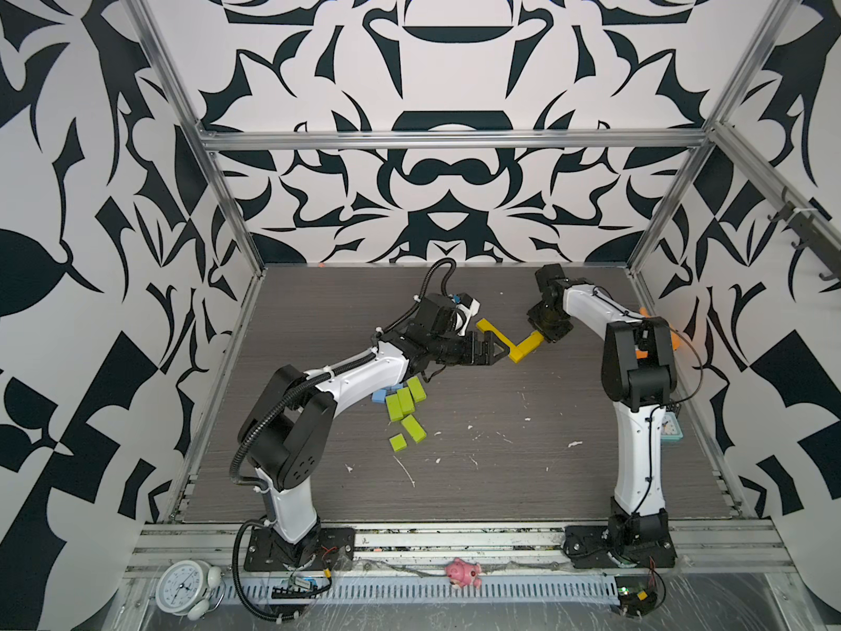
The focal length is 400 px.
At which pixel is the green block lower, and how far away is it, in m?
(410, 424), 0.902 m
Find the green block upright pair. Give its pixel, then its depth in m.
(399, 405), 0.932 m
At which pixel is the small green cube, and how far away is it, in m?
(398, 443), 0.877 m
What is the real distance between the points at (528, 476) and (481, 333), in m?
0.377
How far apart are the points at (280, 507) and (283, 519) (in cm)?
3.9
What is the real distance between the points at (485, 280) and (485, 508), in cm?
65.1
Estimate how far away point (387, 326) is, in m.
0.720
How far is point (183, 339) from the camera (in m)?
0.919
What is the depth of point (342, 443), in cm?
88.4
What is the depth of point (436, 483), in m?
0.836
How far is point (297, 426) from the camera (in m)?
0.477
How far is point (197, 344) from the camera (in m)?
0.969
